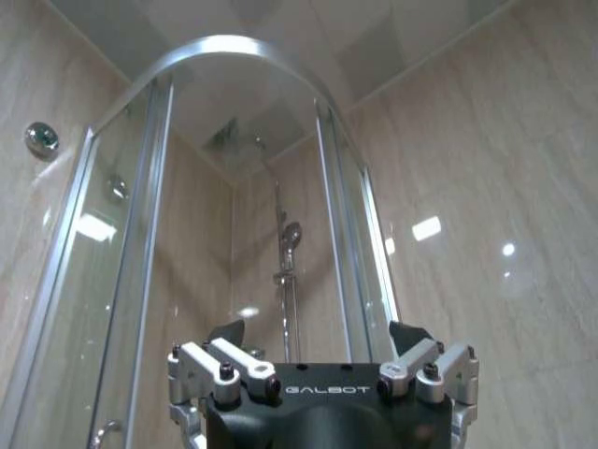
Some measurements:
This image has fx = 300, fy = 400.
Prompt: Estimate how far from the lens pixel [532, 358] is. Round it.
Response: 99 cm

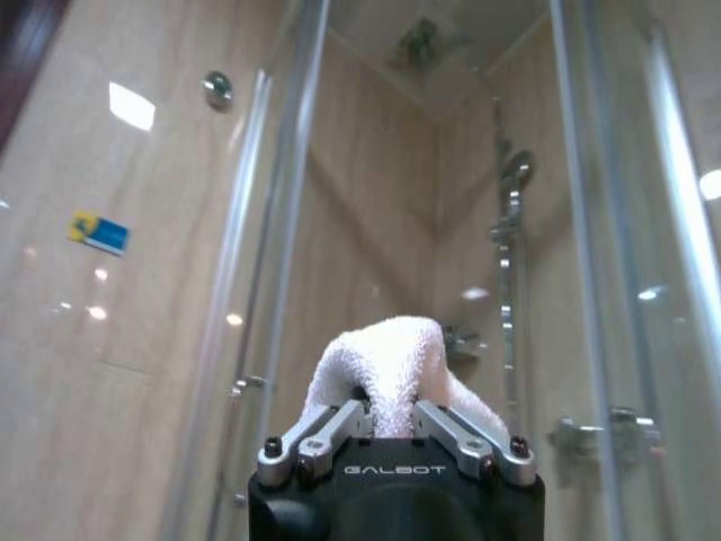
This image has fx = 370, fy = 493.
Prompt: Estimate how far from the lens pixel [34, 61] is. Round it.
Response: 98 cm

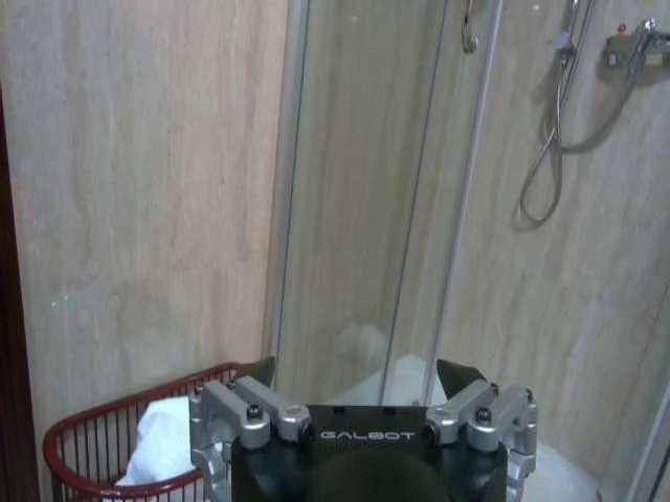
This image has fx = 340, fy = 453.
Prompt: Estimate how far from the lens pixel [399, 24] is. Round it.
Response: 66 cm

